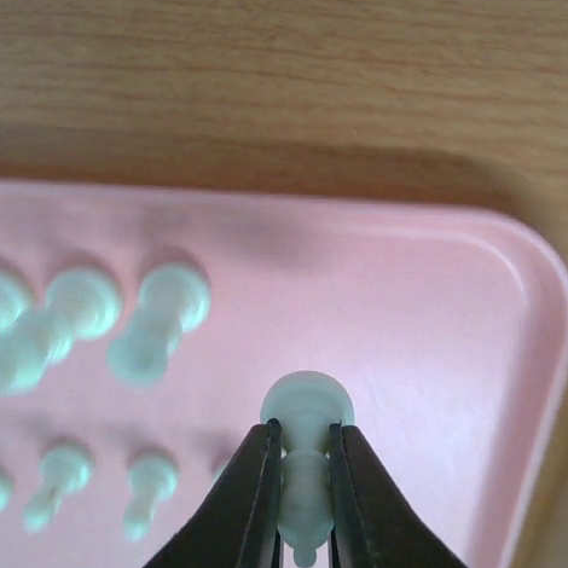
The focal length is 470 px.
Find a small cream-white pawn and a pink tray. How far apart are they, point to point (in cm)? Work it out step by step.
Small cream-white pawn: at (154, 475), depth ≈ 14.7 cm
Pink tray: at (438, 311), depth ≈ 13.4 cm
Gap across the image ≈ 10.0 cm
Depth gap = 14.7 - 13.4 = 1.3 cm
Distance = √(gap across the image² + depth gap²) = √(10.0² + 1.3²) = 10.1 cm
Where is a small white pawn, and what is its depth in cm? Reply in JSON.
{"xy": [83, 300], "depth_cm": 12.1}
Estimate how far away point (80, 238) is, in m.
0.125
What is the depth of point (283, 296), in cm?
13.2
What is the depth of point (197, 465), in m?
0.153
